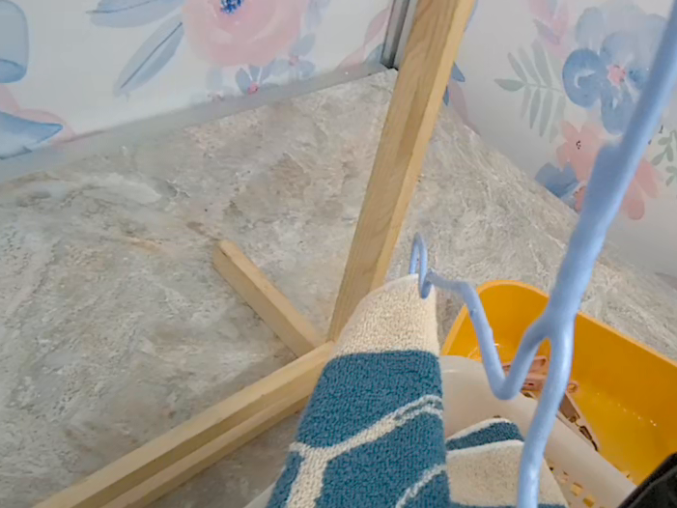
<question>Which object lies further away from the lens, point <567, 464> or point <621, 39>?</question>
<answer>point <621, 39></answer>
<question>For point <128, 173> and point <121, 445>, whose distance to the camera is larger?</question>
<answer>point <128, 173></answer>
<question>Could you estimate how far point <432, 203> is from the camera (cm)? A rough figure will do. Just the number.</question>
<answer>69</answer>
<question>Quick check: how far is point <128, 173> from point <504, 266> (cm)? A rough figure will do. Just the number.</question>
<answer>34</answer>
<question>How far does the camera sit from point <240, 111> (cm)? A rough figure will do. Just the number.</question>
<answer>73</answer>
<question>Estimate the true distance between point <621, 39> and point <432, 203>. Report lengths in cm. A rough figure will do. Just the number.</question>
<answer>28</answer>
